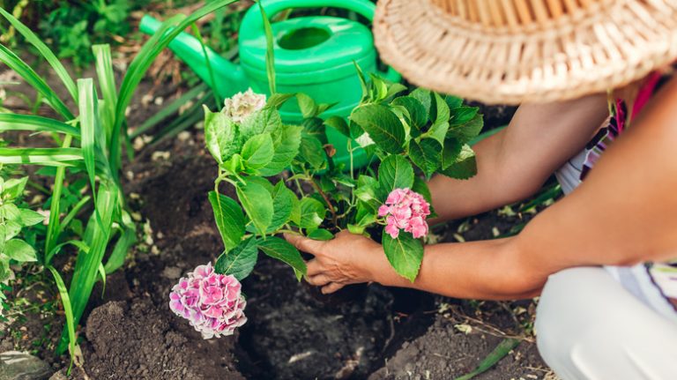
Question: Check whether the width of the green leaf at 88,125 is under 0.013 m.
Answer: no

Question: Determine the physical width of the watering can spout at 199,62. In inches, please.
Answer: about 1.8 in

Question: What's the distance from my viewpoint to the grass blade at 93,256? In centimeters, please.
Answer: about 137.4 cm

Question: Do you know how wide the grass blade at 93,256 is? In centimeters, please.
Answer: about 3.1 cm

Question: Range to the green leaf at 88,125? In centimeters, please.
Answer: about 134.8 cm

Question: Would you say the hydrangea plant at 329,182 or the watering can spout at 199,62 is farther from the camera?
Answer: the watering can spout

